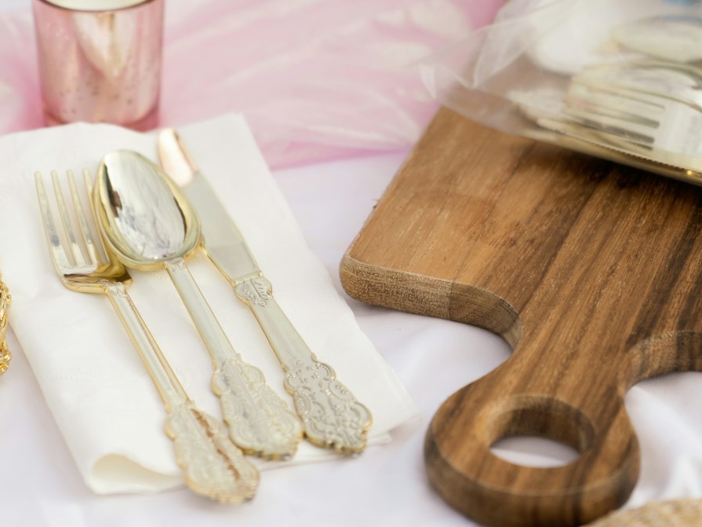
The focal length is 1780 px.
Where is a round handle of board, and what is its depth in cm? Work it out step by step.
Pixel: (532, 484)
Edges: (424, 446), (638, 458)
Size in the image = √((638 - 424)² + (458 - 446)²) = 214 px
Real size ≈ 8.1 cm
Depth = focal length · real size / size in the image = 1780 · 8.1 / 214 = 67.4 cm
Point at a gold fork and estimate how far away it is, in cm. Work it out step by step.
Pixel: (181, 418)
Edges: (35, 173), (238, 500)
Size in the image = √((238 - 35)² + (500 - 173)²) = 385 px
Real size ≈ 15.0 cm
Depth = focal length · real size / size in the image = 1780 · 15.0 / 385 = 69.4 cm
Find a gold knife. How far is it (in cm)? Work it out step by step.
Pixel: (254, 290)
Edges: (160, 134), (355, 452)
Size in the image = √((355 - 160)² + (452 - 134)²) = 373 px
Real size ≈ 15.3 cm
Depth = focal length · real size / size in the image = 1780 · 15.3 / 373 = 73.0 cm
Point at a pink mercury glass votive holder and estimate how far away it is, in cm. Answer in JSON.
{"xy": [99, 38], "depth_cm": 83.8}
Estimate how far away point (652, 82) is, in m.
0.81
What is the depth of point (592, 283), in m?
0.76
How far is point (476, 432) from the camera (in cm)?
68.0
